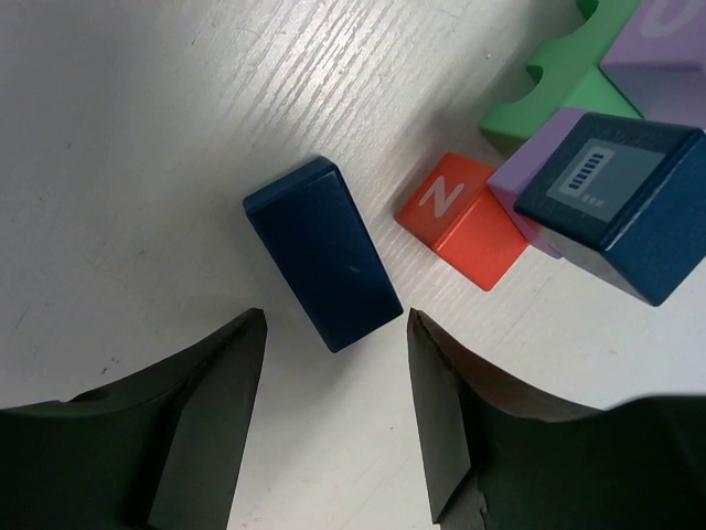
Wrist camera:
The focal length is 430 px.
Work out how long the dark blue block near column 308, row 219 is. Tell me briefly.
That's around 6.0 cm.
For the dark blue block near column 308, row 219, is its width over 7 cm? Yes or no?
no
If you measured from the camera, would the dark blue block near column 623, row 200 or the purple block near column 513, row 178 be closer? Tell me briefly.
Looks like the dark blue block.
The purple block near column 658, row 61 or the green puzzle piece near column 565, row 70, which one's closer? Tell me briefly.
Closer: the purple block
